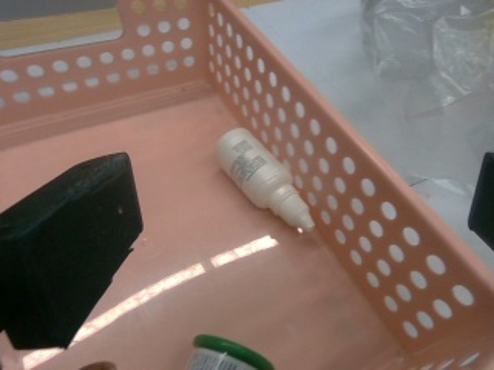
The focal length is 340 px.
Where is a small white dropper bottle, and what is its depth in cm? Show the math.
Location: (260, 173)
Edges: (222, 137), (312, 227)
Size in pixels = √((312 - 222)² + (227 - 137)²) = 127 px
Real size ≈ 8.3 cm
Distance from the camera = focal length · real size / size in pixels = 340 · 8.3 / 127 = 22.2 cm
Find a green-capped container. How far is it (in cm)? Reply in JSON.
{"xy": [226, 355], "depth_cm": 13.7}
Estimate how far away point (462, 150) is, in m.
0.28
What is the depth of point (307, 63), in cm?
33.4
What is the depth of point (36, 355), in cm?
15.9
